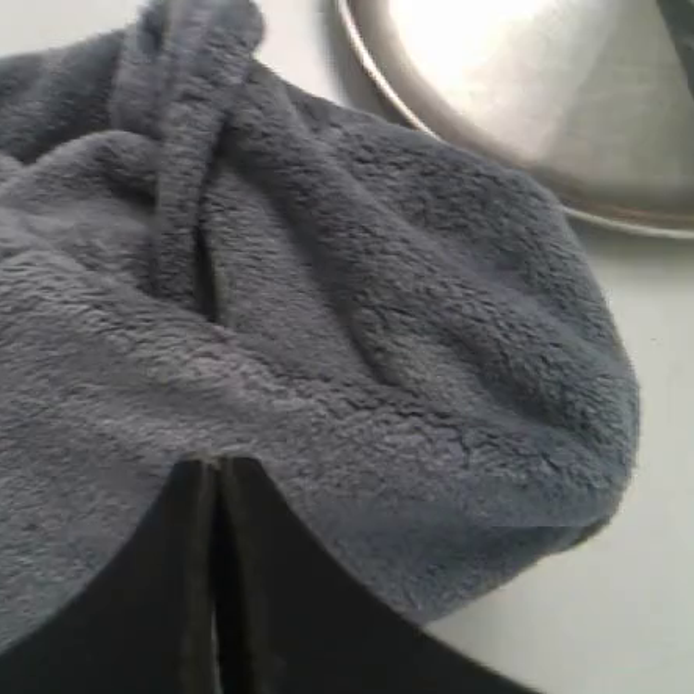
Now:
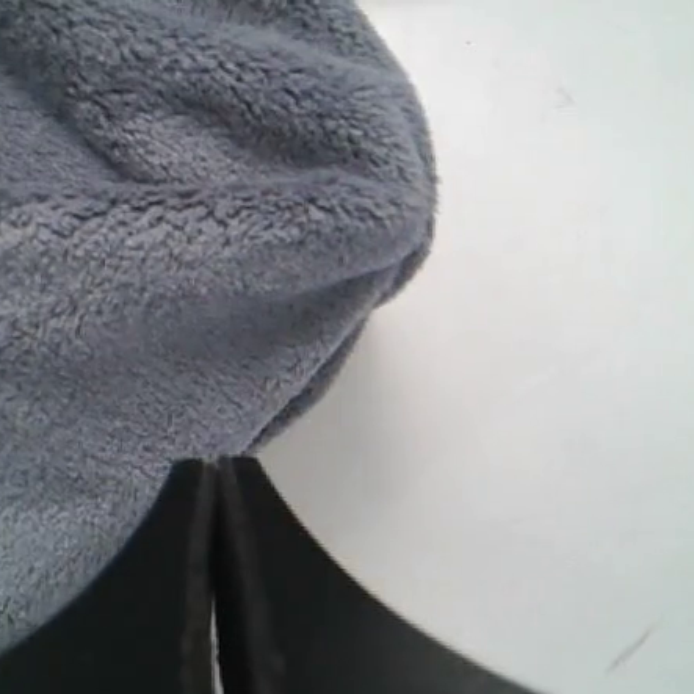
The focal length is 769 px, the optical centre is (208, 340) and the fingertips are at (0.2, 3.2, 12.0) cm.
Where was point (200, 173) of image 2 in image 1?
[445, 396]
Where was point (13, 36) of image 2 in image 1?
[329, 243]
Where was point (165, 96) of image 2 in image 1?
[437, 327]
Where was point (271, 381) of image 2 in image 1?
[448, 592]
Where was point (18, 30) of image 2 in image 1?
[336, 241]
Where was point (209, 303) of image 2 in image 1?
[429, 509]
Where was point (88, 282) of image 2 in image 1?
[340, 459]
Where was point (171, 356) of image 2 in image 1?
[373, 540]
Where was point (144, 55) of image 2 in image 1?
[434, 293]
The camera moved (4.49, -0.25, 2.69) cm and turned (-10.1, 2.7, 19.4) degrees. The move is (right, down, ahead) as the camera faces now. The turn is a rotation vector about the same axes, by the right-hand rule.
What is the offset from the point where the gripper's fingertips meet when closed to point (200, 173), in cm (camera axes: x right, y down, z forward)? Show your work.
Match in image 1: (445, 396)
Lens distortion: small
Without the rotation = (445, 396) rotated by (10.1, -2.7, -19.4) degrees = (391, 187)
Disparity in x = 391 - 200 = 191 px
Pixels from centre = 391 - 208 = 183 px
Depth = (focal length * move right - pixels from centre * move ahead) / disparity = (769 * 4.49 - 183 * 2.69) / 191 = (3452.81 - 492.27) / 191 = 2960.54 / 191 = 15.5 cm
Right of the camera = (x - centre x) * depth / focal length = (200 - 208) * 15.5 / 769 = -0.2 cm
Down from the camera = (y - centre y) * depth / focal length = (173 - 340) * 15.5 / 769 = -3.4 cm
Offset = (right, down, depth) - fingertips = (-0.2, -3.4, 15.5) - (0.2, 3.2, 12.0) = (-0.4, -6.6, 3.5) cm
Between the fingers? no
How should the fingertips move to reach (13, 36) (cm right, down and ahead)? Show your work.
Match in image 1: (329, 243)
Lens distortion: small
Without the rotation = (329, 243) rotated by (10.1, -2.7, -19.4) degrees = (233, 74)
Disparity in x = 233 - 13 = 220 px
Pixels from centre = 233 - 208 = 25 px
Depth = (focal length * move right - pixels from centre * move ahead) / disparity = (769 * 4.49 - 25 * 2.69) / 220 = (3452.81 - 67.25) / 220 = 3385.56 / 220 = 15.4 cm
Right of the camera = (x - centre x) * depth / focal length = (13 - 208) * 15.4 / 769 = -3.9 cm
Down from the camera = (y - centre y) * depth / focal length = (36 - 340) * 15.4 / 769 = -6.1 cm
Offset = (right, down, depth) - fingertips = (-3.9, -6.1, 15.4) - (0.2, 3.2, 12.0) = (-4.1, -9.3, 3.4) cm
Between the fingers? no
